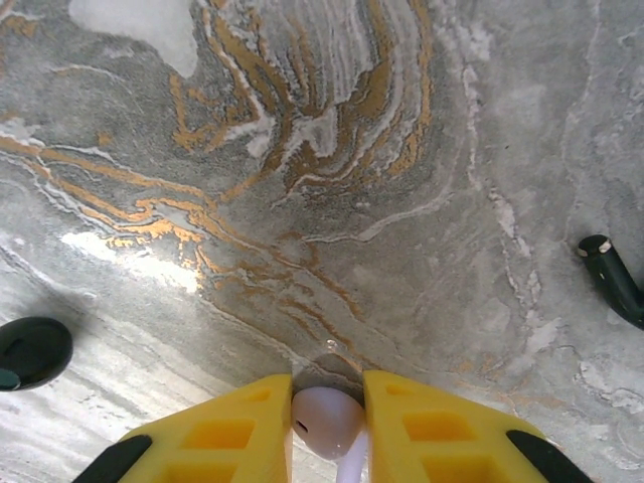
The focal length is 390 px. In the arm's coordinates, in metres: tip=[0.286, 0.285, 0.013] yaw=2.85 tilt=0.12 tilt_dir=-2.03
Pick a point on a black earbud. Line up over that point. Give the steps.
Black earbud: at (36, 346)
Spot straight below the gripper: (327, 390)
Offset right in the image: about -0.057 m
Offset up in the image: about 0.020 m
Image right, in the arm's axes = (cos(yaw), sin(yaw)) = (cos(2.85), sin(2.85)) = (-0.958, 0.287)
Image up, in the arm's axes = (-sin(yaw), cos(yaw)) = (-0.287, -0.958)
Move = offset right * image right + offset up * image up = -0.057 * (-0.958, 0.287) + 0.020 * (-0.287, -0.958) = (0.049, -0.036) m
Goal = tip + move = (0.286, 0.285) + (0.049, -0.036) = (0.335, 0.249) m
Length of the move = sqrt(0.049^2 + (-0.036)^2) = 0.061 m
Lined up to begin with (within 0.02 m)? 0.061 >= 0.02, so no
